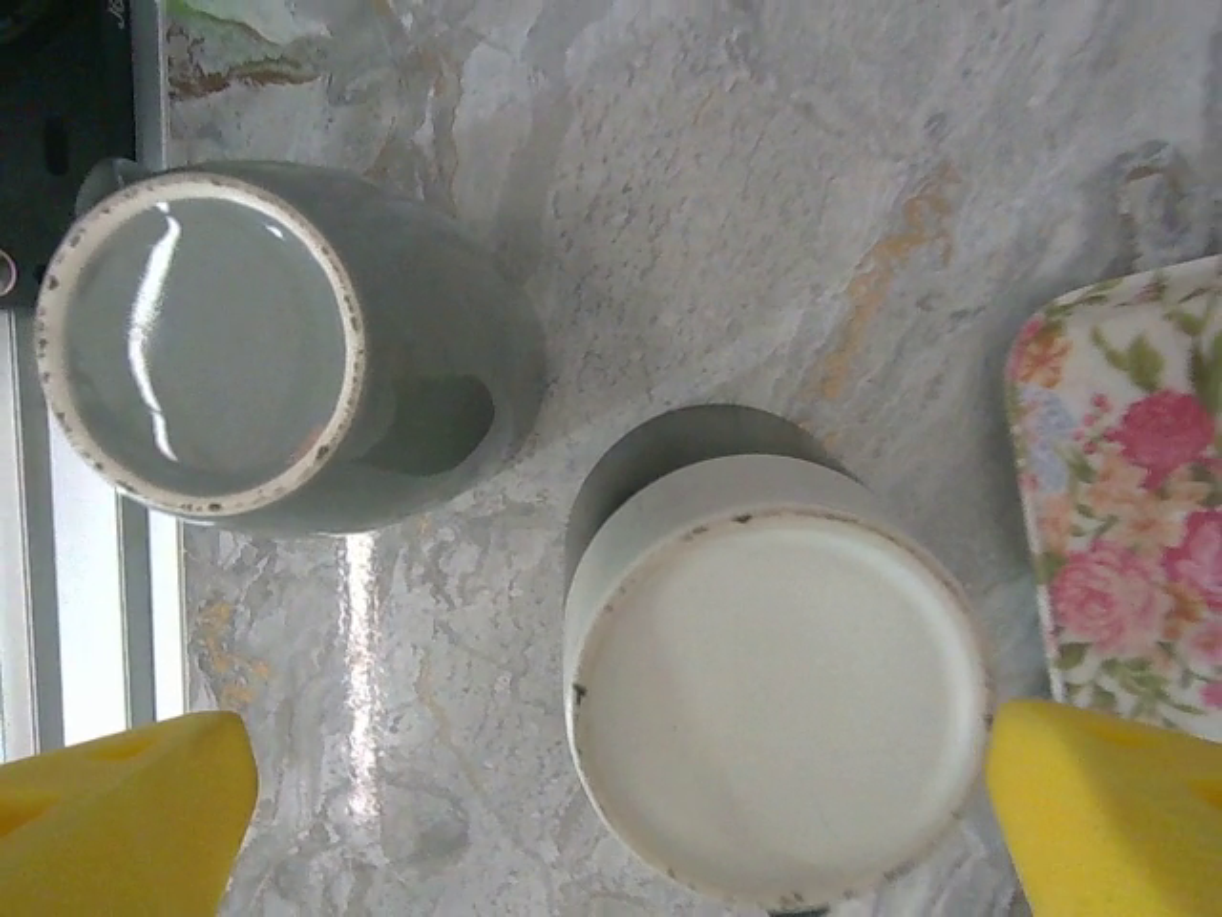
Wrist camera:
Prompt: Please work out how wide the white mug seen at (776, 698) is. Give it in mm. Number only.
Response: 65

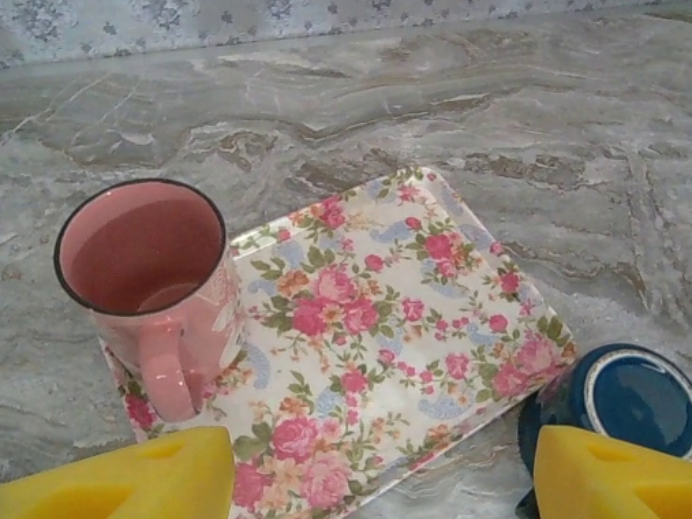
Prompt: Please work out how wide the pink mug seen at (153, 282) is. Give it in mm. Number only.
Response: 80

